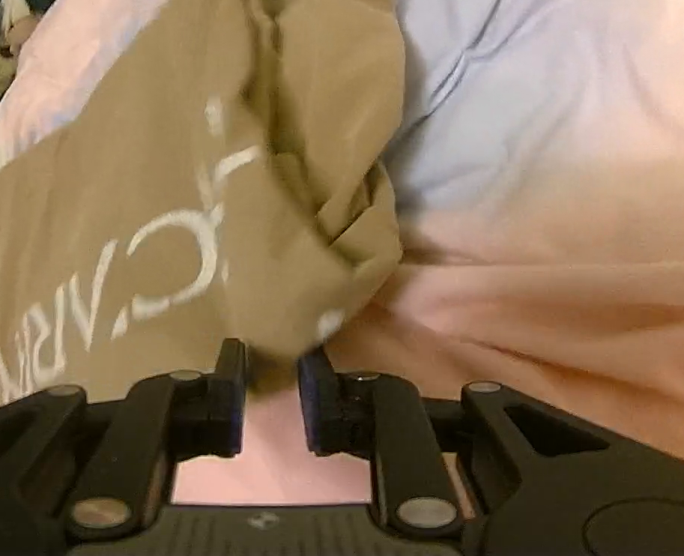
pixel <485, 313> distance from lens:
16.1 centimeters.
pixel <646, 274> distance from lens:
14.4 centimeters.
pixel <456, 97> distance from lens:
19.9 centimeters.
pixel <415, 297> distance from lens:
17.1 centimeters.
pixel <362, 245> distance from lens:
14.6 centimeters.
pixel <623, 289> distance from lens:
14.5 centimeters.
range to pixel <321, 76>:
16.3 centimeters.
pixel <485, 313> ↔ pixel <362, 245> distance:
4.4 centimeters.
